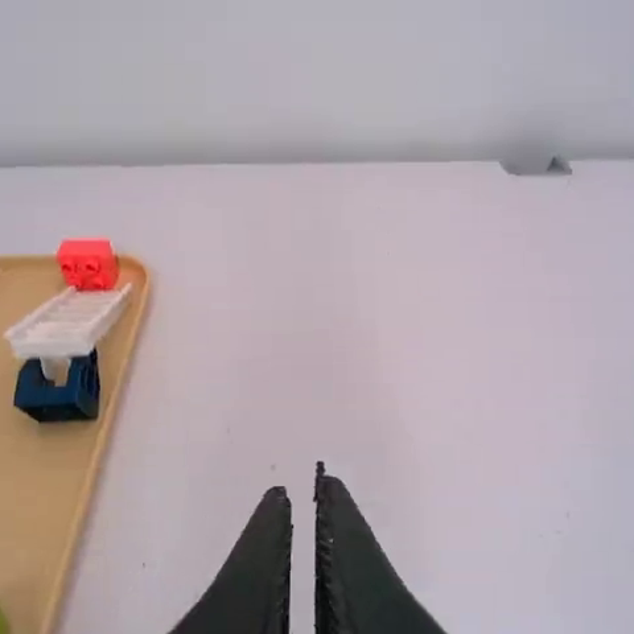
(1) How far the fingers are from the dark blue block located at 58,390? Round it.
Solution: 0.21 metres
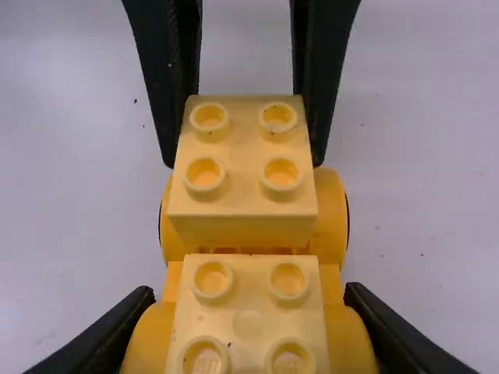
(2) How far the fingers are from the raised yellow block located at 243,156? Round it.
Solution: 0.05 metres
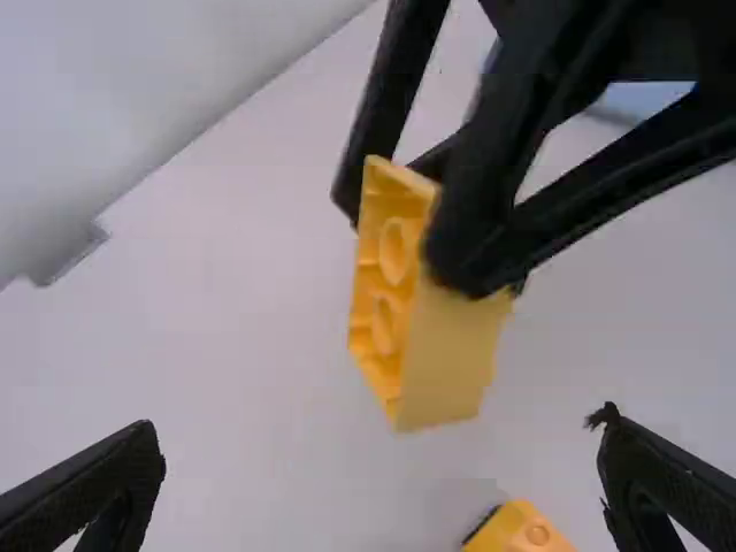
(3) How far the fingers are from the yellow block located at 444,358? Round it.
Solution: 0.03 metres
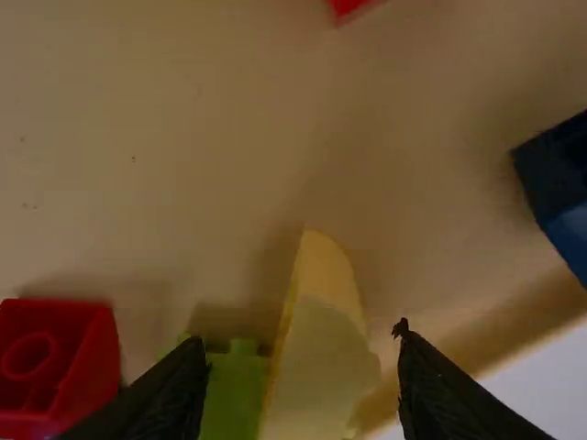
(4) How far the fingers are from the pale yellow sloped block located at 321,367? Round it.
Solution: 0.02 metres
